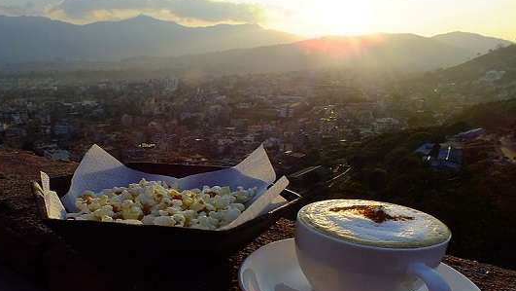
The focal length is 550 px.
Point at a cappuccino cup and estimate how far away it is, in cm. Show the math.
Pixel: (371, 256)
Edges: (295, 233), (447, 283)
Size in the image = √((447 - 295)² + (283 - 233)²) = 160 px
Actual size ≈ 9.6 cm
Depth = focal length × actual size / size in the image = 550 × 9.6 / 160 = 33.0 cm
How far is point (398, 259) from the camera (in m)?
0.316
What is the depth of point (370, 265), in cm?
32.0
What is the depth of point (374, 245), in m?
0.316
